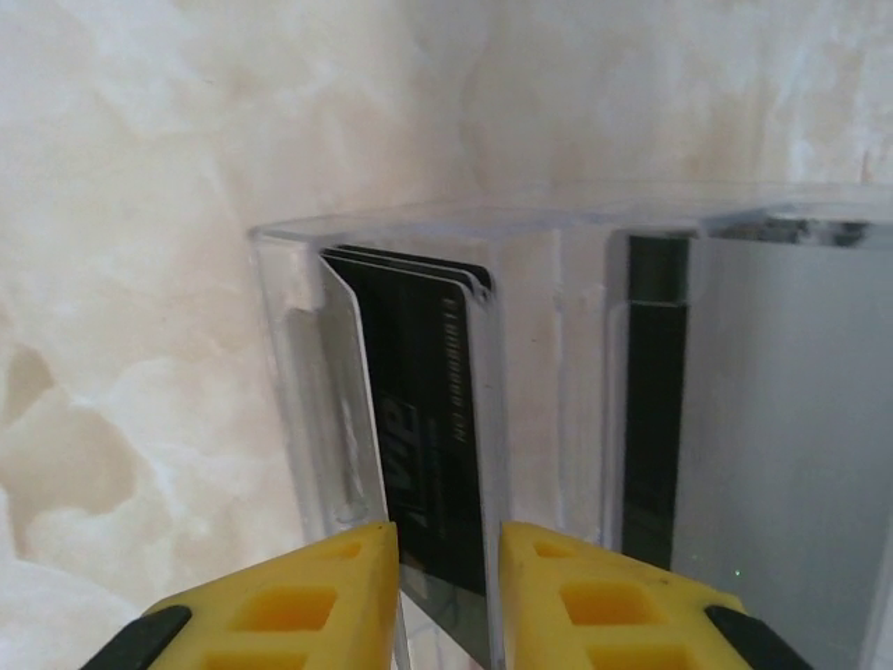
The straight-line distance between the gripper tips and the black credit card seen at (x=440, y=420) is 0.9 inches.
